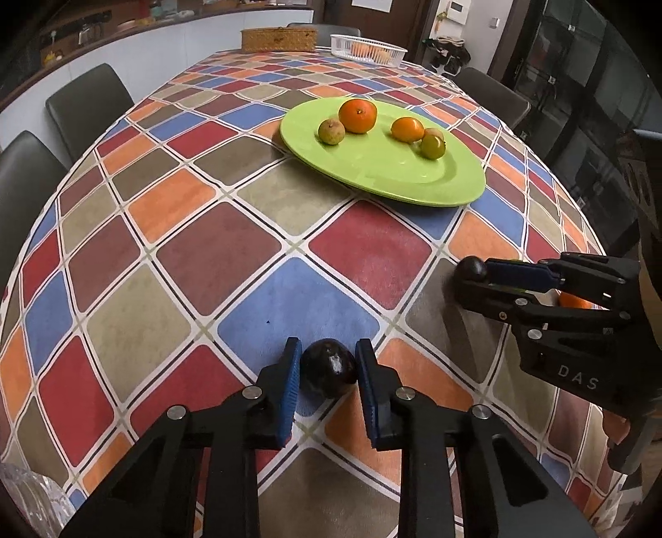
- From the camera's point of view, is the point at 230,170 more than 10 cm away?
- yes
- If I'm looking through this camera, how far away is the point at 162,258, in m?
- Somewhere near 0.146 m.
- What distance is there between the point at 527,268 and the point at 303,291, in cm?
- roughly 14.5 cm
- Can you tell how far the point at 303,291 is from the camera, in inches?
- It's roughly 5.8 in from the lens.
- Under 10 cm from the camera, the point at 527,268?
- no
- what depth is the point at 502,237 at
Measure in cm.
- Roughly 20.2 cm from the viewpoint.
